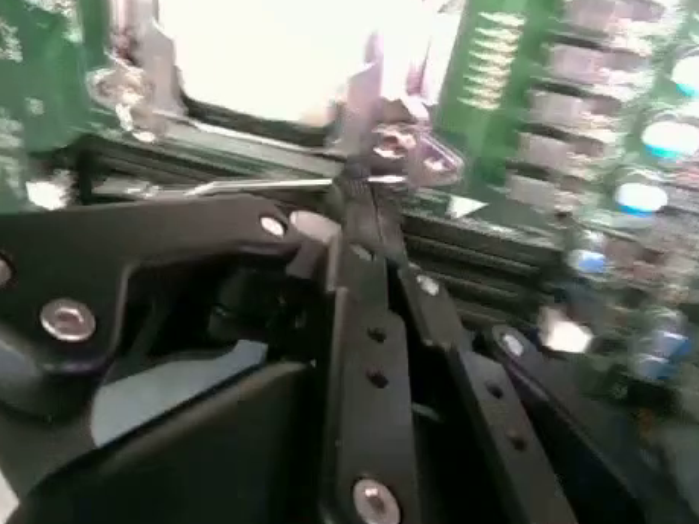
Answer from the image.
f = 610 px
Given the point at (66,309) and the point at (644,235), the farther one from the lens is the point at (644,235).
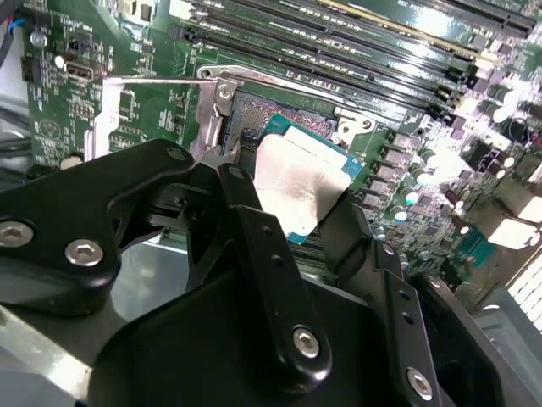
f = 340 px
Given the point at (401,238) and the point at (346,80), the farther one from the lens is the point at (401,238).
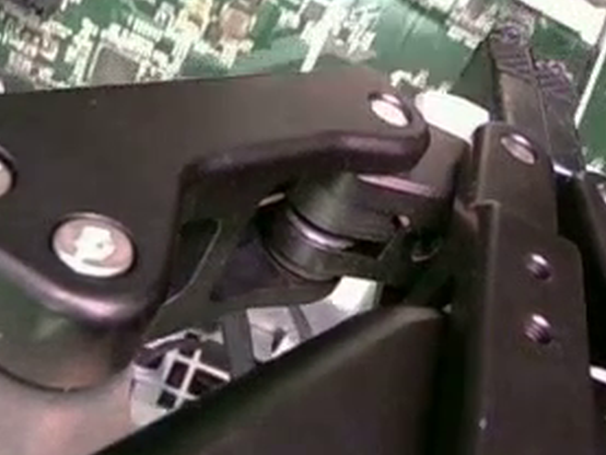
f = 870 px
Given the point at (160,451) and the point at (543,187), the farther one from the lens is the point at (543,187).
